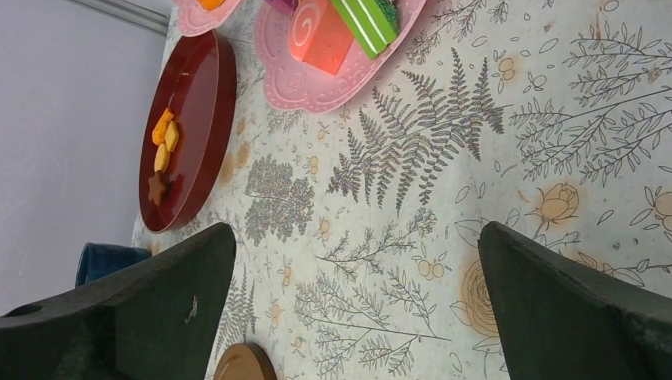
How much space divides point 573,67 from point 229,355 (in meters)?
0.366

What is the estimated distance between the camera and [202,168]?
1.670 feet

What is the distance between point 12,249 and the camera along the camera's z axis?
727mm

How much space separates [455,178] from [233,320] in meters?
0.287

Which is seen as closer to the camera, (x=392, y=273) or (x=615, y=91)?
(x=615, y=91)

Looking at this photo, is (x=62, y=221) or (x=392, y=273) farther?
(x=62, y=221)

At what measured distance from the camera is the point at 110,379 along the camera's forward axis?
0.260 ft

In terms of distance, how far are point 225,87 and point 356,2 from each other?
0.260m

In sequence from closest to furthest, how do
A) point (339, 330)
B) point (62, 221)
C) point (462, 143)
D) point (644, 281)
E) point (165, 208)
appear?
point (644, 281) → point (462, 143) → point (339, 330) → point (165, 208) → point (62, 221)

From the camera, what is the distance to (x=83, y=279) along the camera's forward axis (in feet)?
2.195

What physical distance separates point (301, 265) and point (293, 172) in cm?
8.5

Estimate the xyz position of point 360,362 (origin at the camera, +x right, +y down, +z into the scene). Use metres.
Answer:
(0.016, 0.114, 0.287)

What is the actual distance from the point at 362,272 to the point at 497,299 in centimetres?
17.2

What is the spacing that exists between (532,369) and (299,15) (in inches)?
12.45

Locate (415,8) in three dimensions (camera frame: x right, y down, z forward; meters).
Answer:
(0.053, -0.120, 0.281)

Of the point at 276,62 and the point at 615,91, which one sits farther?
the point at 276,62

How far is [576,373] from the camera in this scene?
0.271ft

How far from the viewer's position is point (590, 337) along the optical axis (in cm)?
7.7

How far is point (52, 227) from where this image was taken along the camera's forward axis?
763 millimetres

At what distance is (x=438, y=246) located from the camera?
0.251 meters

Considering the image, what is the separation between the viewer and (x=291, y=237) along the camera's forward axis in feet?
1.236

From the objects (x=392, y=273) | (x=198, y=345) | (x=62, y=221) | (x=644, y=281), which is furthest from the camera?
(x=62, y=221)

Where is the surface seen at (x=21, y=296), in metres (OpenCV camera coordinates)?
(-0.512, 0.173, 0.731)
